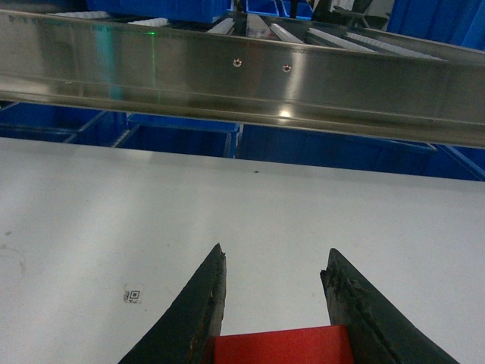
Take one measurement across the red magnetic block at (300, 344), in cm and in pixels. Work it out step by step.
True span ≈ 3.5 cm
Edge pixels: (214, 344), (349, 344)
Apparent span = 349 - 214 = 135 px
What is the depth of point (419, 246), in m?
0.382
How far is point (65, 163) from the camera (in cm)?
42.2
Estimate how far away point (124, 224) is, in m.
0.351
